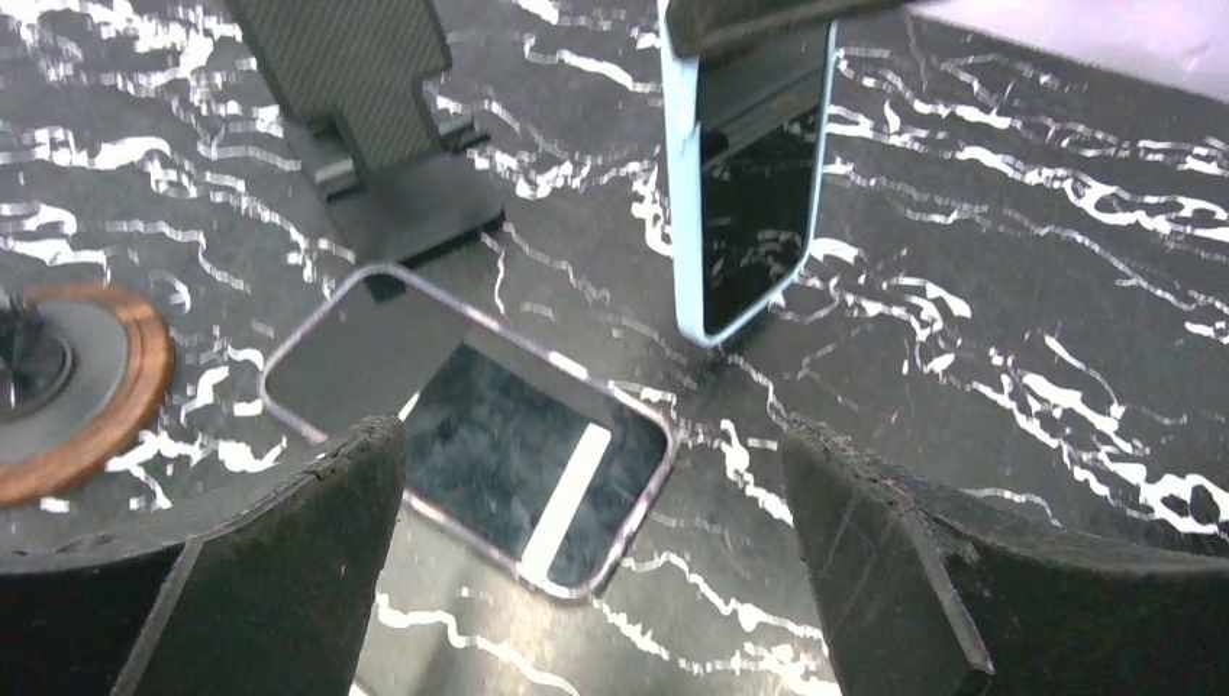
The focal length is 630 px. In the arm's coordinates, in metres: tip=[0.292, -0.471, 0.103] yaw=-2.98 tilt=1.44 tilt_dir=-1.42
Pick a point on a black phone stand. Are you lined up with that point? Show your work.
Black phone stand: at (407, 213)
Spot straight below the gripper: (585, 527)
Gap right in the image ≈ -0.083 m
Gap up in the image ≈ 0.141 m
Image right, in the arm's axes = (cos(yaw), sin(yaw)) = (cos(-2.98), sin(-2.98)) = (-0.987, -0.161)
Image up, in the arm's axes = (-sin(yaw), cos(yaw)) = (0.161, -0.987)
Move = gap right * image right + gap up * image up = -0.083 * (-0.987, -0.161) + 0.141 * (0.161, -0.987) = (0.105, -0.126) m
Goal = tip + move = (0.292, -0.471) + (0.105, -0.126) = (0.397, -0.597) m
Distance to move = sqrt(0.105^2 + (-0.126)^2) = 0.164 m
Lined up (within 0.02 m)? 0.164 >= 0.02, so no
